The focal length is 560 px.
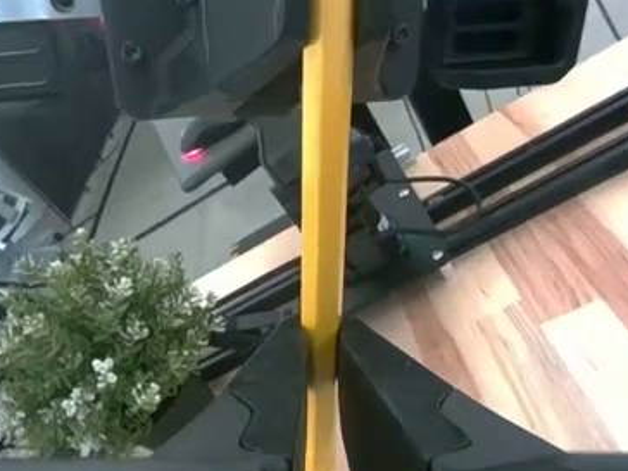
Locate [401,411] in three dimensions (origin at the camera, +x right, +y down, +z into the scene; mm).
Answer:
(11, 22, 71)

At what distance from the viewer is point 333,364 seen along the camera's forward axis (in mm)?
103

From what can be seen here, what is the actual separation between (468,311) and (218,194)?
253.3 centimetres

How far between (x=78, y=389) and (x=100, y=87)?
0.872 ft

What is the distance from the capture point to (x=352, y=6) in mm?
81

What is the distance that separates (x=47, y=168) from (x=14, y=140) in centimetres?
25.7

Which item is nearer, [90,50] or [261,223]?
[90,50]

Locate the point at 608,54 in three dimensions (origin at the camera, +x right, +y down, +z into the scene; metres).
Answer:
(0.295, -0.183, 0.590)

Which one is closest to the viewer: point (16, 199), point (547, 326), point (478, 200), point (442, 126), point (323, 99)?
point (323, 99)

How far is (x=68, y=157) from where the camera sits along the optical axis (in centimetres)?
360.5

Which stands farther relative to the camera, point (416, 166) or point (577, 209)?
point (416, 166)

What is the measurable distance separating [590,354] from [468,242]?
0.15 metres

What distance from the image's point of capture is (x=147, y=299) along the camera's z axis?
0.40 meters

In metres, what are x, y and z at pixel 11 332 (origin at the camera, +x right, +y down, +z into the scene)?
(-0.206, 0.066, 0.360)

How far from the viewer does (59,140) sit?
3579 millimetres

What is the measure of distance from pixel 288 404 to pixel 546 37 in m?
0.15

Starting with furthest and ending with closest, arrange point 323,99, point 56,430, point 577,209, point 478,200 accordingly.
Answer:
point 478,200
point 577,209
point 56,430
point 323,99

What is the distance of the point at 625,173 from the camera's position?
1.547ft

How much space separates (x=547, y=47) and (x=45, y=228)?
12.256ft

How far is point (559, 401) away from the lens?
363mm

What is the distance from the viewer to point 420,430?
0.217 ft

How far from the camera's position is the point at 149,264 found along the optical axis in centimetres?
41.6

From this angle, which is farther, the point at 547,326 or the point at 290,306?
the point at 290,306
